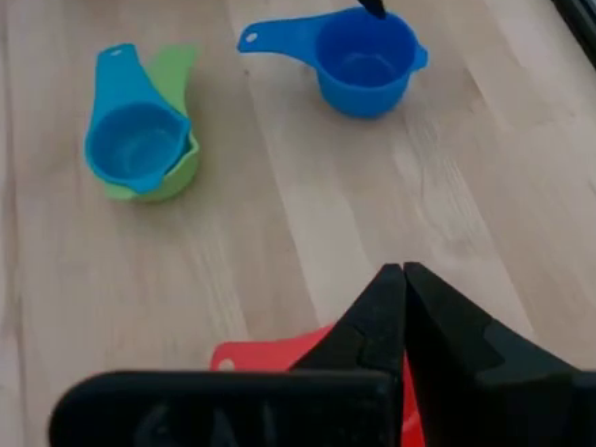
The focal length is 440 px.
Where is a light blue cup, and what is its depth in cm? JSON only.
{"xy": [139, 128], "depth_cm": 31.6}
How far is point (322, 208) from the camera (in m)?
0.33
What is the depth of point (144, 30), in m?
0.38
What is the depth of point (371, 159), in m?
0.35
